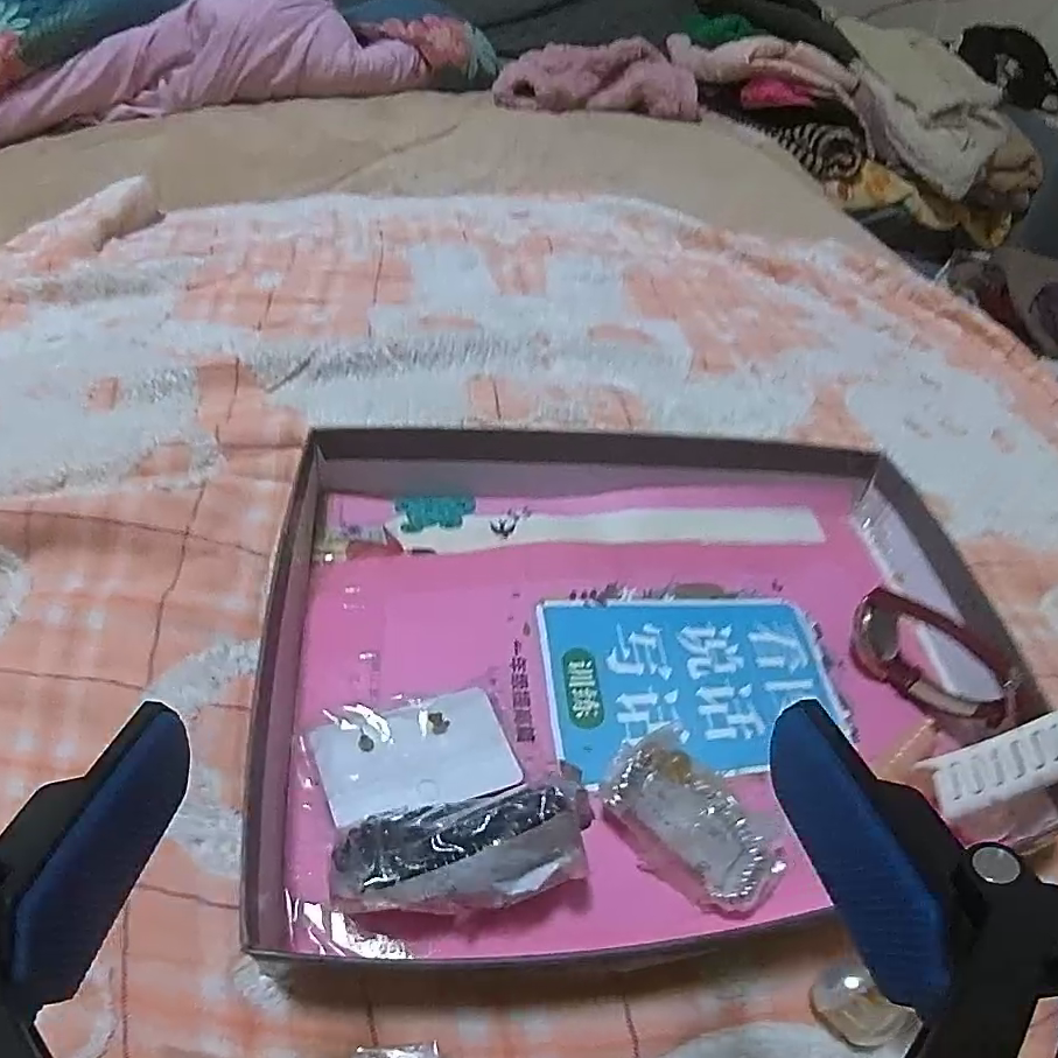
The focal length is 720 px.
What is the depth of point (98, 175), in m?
0.805
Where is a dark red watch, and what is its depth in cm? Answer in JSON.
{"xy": [926, 654], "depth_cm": 28.8}
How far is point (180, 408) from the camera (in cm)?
37.5
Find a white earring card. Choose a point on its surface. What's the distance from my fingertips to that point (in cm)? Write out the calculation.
Where the fingertips would meet: pixel (473, 702), depth ≈ 13.1 cm
White earring card: pixel (419, 771), depth ≈ 22.2 cm
Ahead = object depth − fingertip depth = 22.2 − 13.1 = 9.1 cm
Right of the fingertips ≈ -1.8 cm
Down from the fingertips ≈ 4.8 cm
Distance = √(ahead² + right² + down²) = √(9.1² + (-1.8)² + 4.8²) = 10.4 cm
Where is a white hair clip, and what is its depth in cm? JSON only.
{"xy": [1008, 773], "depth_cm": 19.7}
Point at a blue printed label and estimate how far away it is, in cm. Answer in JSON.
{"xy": [681, 684], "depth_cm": 26.5}
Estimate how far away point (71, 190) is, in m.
0.755
